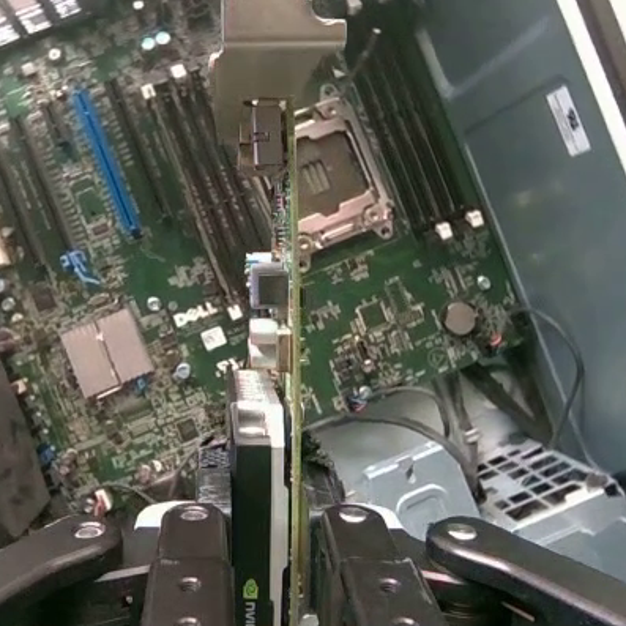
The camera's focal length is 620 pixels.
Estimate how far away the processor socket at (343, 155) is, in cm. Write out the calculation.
Actual size: about 8.6 cm
Edge pixels: (341, 99), (347, 238)
Size in pixels = sqrt((347 - 341)^2 + (238 - 99)^2) = 139 px
Distance from the camera = focal length * actual size / size in pixels = 620 * 8.6 / 139 = 38.4 cm
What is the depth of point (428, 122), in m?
0.39
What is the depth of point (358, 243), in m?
0.39
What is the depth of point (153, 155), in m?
0.38
